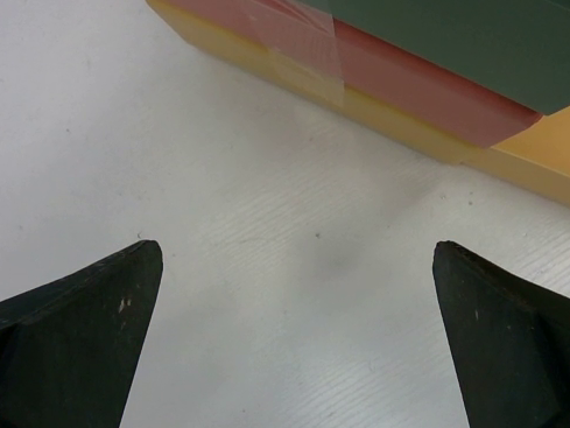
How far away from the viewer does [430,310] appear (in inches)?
11.40

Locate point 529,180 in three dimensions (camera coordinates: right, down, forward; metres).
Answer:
(0.146, -0.020, 0.261)

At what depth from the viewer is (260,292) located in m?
0.306

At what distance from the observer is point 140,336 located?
0.458ft

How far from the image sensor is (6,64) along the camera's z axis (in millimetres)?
335

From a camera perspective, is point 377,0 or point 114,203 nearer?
point 377,0

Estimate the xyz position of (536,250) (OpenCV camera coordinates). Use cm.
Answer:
(16.0, 2.3, 27.9)

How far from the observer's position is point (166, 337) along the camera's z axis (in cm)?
31.6

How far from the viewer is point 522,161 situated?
0.238 meters

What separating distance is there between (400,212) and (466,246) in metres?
0.048

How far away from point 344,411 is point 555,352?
9.81 inches

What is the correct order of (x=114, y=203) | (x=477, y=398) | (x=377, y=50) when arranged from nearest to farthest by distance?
(x=477, y=398), (x=377, y=50), (x=114, y=203)

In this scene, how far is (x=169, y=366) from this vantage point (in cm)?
31.5

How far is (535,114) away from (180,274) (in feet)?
0.787

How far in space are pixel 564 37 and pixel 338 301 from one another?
22.6 centimetres

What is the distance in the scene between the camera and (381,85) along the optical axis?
0.194m

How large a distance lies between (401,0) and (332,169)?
18.6 cm

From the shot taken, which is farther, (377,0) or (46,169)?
(46,169)

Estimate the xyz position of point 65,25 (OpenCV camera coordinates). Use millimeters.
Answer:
(-156, -135, 329)

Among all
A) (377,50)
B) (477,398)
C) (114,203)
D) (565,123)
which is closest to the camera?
(477,398)

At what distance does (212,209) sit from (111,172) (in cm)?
7.7

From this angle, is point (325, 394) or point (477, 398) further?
point (325, 394)

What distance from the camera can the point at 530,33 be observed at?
102mm
